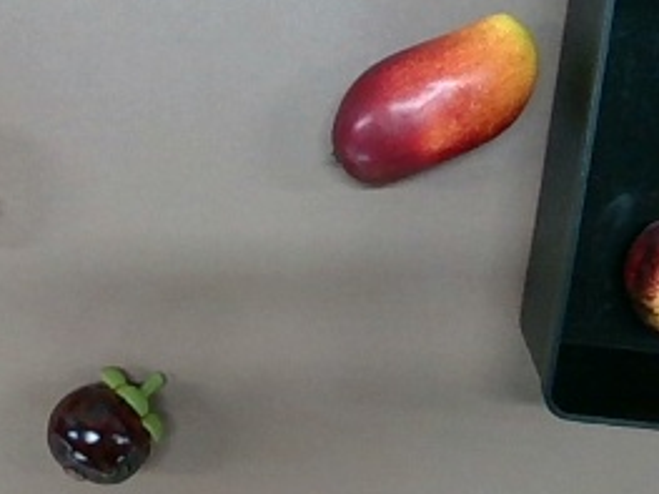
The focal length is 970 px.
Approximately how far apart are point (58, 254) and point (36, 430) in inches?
4.50

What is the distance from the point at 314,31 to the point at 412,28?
0.181 feet

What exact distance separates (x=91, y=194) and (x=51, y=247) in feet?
0.135

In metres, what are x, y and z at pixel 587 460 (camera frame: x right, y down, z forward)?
(0.156, 0.129, 0.618)

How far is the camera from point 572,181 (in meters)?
0.492

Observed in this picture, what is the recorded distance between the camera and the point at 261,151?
56.4 centimetres

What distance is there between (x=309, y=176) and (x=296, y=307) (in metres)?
0.079

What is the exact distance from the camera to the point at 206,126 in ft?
1.833

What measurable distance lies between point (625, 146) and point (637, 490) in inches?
8.39

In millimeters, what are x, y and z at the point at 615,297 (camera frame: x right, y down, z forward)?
(167, 29, 596)

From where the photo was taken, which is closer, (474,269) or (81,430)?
(81,430)

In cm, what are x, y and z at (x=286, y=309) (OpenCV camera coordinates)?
(-2.7, 3.7, 58.6)

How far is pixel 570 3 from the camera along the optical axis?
549 millimetres

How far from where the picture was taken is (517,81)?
0.517 metres

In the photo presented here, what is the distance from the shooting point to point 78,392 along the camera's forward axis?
1.832 ft

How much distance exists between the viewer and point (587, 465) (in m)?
0.619

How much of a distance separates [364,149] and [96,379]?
0.222m

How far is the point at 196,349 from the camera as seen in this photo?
0.589 m

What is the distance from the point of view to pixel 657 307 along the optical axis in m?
0.537
